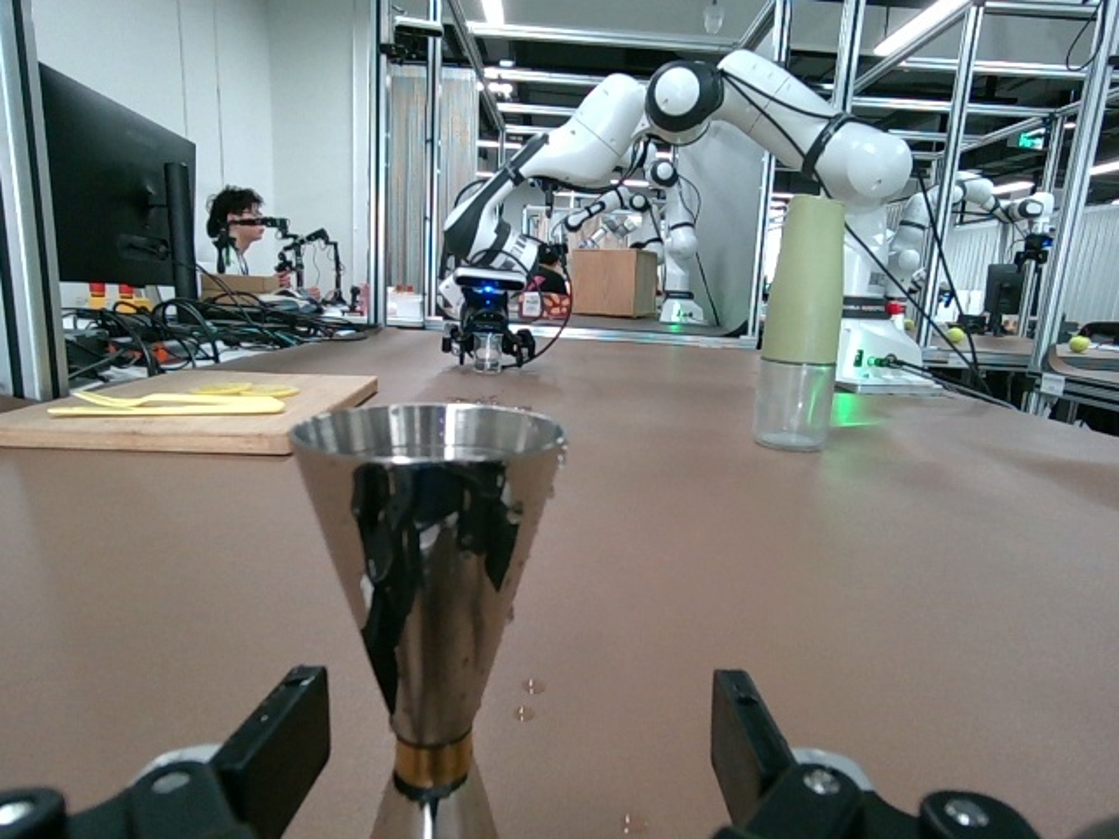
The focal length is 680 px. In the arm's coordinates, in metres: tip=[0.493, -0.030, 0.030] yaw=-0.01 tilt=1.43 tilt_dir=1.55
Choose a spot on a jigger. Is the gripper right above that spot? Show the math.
Jigger: at (432, 579)
Spot straight below the gripper: (519, 836)
Error right in the image ≈ -0.013 m
Error up in the image ≈ -0.049 m (as if seen from straight overhead; perspective puts the point's pixel above the landing spot)
Image right, in the arm's axes = (cos(yaw), sin(yaw)) = (cos(-0.01), sin(-0.01)) = (1.000, -0.010)
Image up, in the arm's axes = (-sin(yaw), cos(yaw)) = (0.010, 1.000)
Move = error right · image right + error up · image up = -0.013 · (1.000, -0.010) + (-0.049) · (0.010, 1.000) = (-0.013, -0.049) m
Target = tip + move = (0.493, -0.030) + (-0.013, -0.049) = (0.480, -0.079) m
Length of the move = √((-0.013)² + (-0.049)²) = 0.051 m
Lined up (within 0.02 m)? 0.051 ≥ 0.02, so no
